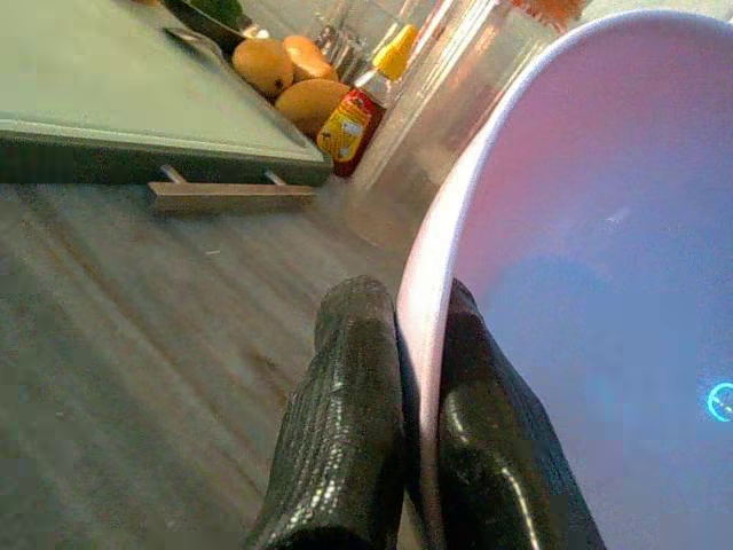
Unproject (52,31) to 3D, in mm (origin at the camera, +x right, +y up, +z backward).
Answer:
(-199, 148, -293)

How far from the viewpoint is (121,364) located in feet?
0.53

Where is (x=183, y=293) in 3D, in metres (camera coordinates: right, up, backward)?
(-0.081, -0.012, -0.206)

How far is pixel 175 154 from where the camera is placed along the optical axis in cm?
25.7

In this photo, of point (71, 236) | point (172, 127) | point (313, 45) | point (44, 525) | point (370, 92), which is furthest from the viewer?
point (313, 45)

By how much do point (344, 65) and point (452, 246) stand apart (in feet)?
1.94

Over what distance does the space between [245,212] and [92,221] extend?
0.10 meters

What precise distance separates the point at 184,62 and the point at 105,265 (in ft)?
0.90

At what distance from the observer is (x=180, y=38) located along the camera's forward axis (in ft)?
1.46

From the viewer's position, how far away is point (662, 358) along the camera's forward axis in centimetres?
14.2

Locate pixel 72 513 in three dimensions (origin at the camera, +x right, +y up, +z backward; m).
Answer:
(-0.077, -0.065, -0.121)

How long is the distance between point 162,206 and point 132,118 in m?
0.06

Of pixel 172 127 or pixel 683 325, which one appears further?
pixel 172 127

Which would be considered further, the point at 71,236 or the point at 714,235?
the point at 71,236

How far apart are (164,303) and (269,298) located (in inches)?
2.20

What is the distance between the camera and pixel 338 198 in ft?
1.32

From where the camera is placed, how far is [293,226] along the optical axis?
1.039 feet

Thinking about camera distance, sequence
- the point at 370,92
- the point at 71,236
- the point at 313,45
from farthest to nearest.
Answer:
1. the point at 313,45
2. the point at 370,92
3. the point at 71,236

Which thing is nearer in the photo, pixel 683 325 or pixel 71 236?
pixel 683 325

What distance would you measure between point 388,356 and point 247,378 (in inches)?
5.44

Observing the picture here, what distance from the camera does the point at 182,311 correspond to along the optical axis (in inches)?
7.78

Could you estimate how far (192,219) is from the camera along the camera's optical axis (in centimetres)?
25.3

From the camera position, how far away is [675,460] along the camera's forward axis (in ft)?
0.46
